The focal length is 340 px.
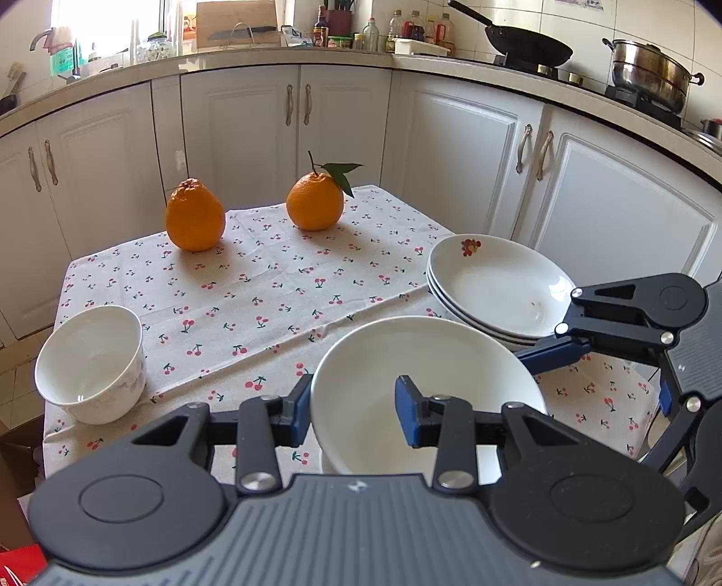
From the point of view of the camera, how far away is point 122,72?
21.78 inches

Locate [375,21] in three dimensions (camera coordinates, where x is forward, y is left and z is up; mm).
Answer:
(1048, -74, 1190)

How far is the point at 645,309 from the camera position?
126 mm

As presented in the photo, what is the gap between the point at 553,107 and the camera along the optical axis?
0.642 m

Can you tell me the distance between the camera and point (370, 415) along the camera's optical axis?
0.543ft

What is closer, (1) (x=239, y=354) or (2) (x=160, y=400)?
(2) (x=160, y=400)

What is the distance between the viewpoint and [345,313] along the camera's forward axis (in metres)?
0.339

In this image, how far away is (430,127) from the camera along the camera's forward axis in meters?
1.014

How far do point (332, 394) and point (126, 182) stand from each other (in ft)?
3.311

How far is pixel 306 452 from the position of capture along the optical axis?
22.2cm

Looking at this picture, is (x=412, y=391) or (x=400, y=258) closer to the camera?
(x=412, y=391)

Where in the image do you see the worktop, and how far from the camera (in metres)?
(271, 289), 0.360 metres

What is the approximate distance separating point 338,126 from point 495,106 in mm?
557

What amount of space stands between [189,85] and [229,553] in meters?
1.058

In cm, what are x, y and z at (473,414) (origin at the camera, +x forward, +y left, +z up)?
(9.4, -3.5, -3.4)

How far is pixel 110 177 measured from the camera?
740 mm

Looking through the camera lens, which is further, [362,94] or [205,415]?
[362,94]

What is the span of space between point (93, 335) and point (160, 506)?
0.905ft
